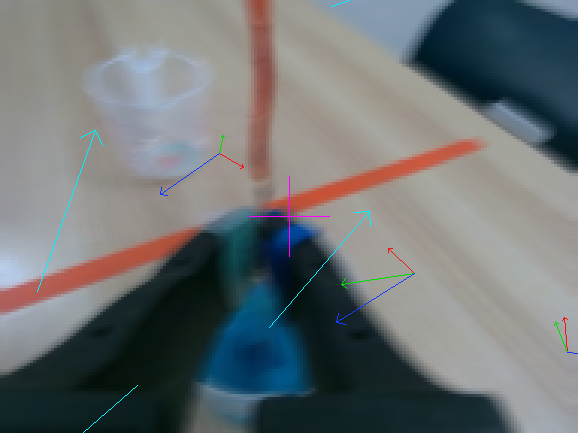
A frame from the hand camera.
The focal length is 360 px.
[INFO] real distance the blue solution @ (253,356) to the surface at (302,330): 0.144 m
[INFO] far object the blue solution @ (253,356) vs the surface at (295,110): the surface at (295,110)
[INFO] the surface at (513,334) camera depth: 0.248 m
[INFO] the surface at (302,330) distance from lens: 0.089 m
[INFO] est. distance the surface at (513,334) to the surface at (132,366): 0.267 m
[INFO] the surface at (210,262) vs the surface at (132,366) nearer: the surface at (132,366)
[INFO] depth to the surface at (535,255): 0.297 m
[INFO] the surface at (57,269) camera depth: 0.257 m
